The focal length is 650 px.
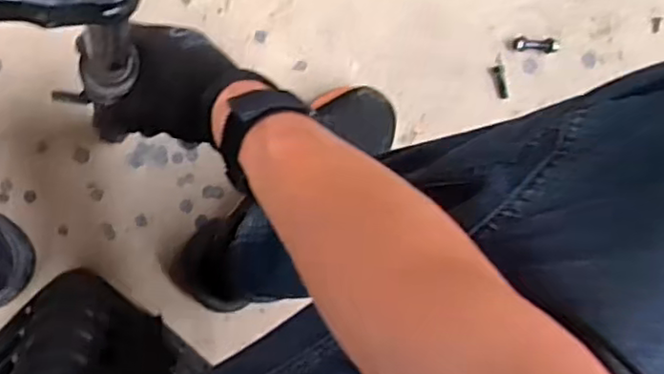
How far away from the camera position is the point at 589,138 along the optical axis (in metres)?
0.340

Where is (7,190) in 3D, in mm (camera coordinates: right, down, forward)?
(-317, 4, 596)

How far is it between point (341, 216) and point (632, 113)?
0.496 feet

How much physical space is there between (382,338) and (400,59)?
0.484m

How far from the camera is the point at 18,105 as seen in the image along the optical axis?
23.51 inches

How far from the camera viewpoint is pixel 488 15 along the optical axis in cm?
75.5

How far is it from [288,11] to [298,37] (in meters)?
0.029

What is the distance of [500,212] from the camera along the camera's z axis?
34.7 centimetres

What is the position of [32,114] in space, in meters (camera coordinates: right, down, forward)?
(-0.295, -0.071, 0.602)

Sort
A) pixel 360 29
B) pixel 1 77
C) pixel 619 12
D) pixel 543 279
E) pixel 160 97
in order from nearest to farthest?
pixel 543 279 < pixel 160 97 < pixel 1 77 < pixel 360 29 < pixel 619 12

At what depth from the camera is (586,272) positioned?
1.038ft

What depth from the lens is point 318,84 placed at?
2.286 feet

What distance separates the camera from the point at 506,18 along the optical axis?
761 millimetres

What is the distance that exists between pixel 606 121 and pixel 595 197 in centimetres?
4.4

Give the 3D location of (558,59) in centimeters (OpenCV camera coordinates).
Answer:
(25.2, -14.6, 77.6)

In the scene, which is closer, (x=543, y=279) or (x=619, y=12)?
(x=543, y=279)

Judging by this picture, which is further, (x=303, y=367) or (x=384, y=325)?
(x=303, y=367)

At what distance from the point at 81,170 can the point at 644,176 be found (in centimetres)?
49.3

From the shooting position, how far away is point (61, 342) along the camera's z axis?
0.487 meters

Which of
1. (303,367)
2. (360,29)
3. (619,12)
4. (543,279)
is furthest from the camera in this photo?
(619,12)

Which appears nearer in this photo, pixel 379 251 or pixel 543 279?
pixel 379 251

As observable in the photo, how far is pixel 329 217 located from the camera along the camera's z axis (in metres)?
0.309

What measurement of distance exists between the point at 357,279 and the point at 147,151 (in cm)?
40.5
